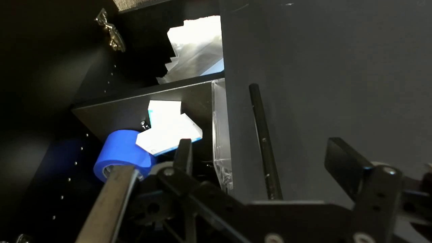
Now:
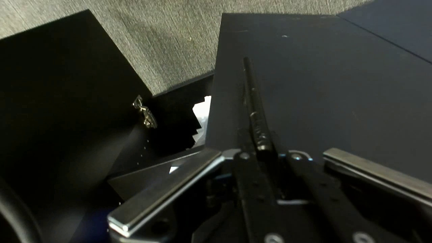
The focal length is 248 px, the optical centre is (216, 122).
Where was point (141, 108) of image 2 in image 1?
[106, 26]
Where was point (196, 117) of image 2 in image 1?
[171, 44]
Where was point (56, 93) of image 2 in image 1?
out of view
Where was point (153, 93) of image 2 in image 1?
[119, 8]
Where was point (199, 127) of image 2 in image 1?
[174, 55]
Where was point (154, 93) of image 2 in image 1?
[120, 9]
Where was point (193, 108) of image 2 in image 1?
[167, 33]
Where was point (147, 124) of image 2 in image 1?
[114, 46]
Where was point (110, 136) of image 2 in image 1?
[70, 56]
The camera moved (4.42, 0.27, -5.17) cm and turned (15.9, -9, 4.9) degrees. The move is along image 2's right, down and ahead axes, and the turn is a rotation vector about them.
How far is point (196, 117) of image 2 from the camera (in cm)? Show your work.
In image 1: (171, 44)
Lens distortion: small
With the camera's turn undone = (171, 44) rotated by (-15.9, 9, -4.9) degrees = (208, 118)
Parallax in x = 208 - 196 = 12 px
Pixels from centre = 208 - 216 = -8 px
Depth = (focal length * move right - pixels from centre * move ahead) / parallax = (248 * 4.42 - (-8) * (-5.17)) / 12 = (1096.16 - 41.36) / 12 = 1054.8 / 12 = 87.9 cm
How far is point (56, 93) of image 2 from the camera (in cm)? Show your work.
In image 1: out of view, so can't triangulate
Depth by eye ~ 52.4 cm
